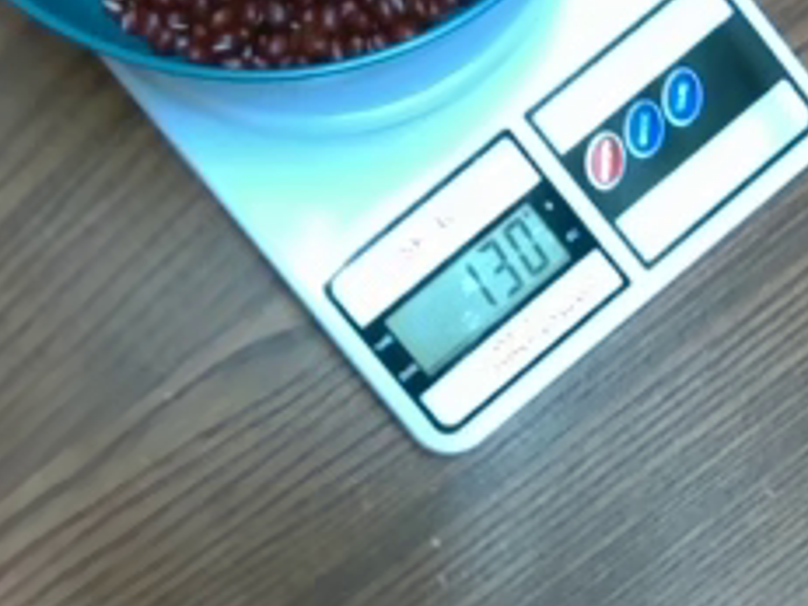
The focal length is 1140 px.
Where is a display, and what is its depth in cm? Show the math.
Pixel: (508, 264)
Endpoints: (410, 348), (550, 231)
Size in pixels = √((550 − 410)² + (348 − 231)²) = 182 px
True size ≈ 5.1 cm
Depth = focal length × true size ÷ size in pixels = 1140 × 5.1 ÷ 182 = 31.9 cm
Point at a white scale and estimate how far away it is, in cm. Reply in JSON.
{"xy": [484, 187], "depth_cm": 31.4}
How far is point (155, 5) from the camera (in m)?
0.28
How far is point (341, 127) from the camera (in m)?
0.31
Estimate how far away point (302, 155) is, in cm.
30.9
